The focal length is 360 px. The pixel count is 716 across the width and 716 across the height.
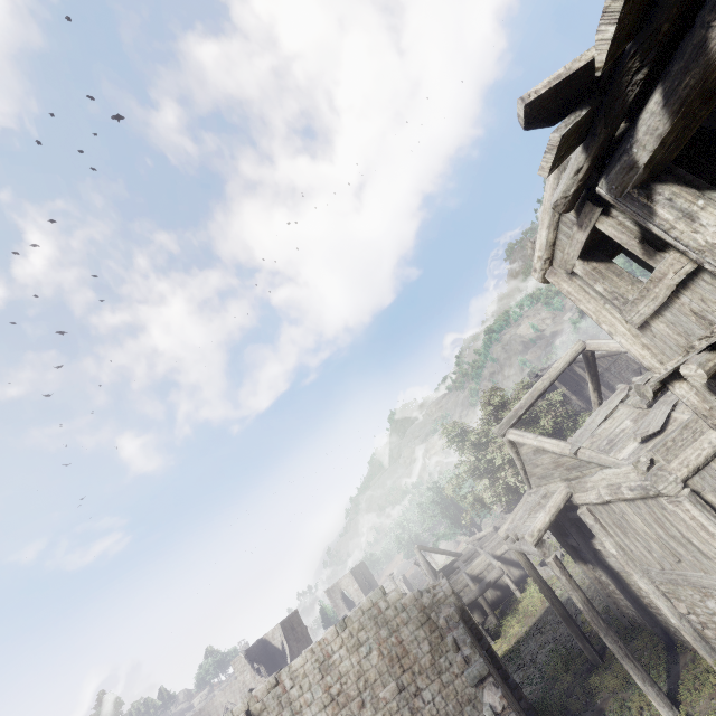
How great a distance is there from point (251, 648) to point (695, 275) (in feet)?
177

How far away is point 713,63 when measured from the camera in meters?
3.04

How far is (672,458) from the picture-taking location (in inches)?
331

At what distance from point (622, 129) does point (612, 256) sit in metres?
2.77

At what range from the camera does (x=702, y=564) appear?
8453 millimetres

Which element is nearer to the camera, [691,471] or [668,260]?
[668,260]

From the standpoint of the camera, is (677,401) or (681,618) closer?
(677,401)

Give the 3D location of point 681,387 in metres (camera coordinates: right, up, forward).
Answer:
(4.88, -0.45, 5.39)

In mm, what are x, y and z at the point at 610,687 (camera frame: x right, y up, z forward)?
(8869, -11583, 12586)

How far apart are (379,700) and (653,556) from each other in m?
11.8

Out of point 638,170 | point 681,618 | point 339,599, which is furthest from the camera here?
point 339,599

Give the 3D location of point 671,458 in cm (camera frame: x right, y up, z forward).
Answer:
(738, -235, 841)

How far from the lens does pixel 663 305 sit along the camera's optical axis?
16.4 ft

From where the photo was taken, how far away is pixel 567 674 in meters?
15.2

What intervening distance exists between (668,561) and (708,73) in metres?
11.6

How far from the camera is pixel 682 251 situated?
4.15 meters

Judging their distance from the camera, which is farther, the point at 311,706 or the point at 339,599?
the point at 339,599

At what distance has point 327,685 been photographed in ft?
48.6

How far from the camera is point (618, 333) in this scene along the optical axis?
5855 mm

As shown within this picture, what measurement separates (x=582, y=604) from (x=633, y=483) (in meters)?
5.11

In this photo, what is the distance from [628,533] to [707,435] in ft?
13.0

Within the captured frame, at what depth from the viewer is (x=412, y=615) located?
1531cm

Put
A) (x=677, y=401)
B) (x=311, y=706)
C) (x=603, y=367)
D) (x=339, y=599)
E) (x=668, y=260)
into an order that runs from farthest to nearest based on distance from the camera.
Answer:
(x=339, y=599) > (x=603, y=367) > (x=311, y=706) > (x=677, y=401) > (x=668, y=260)
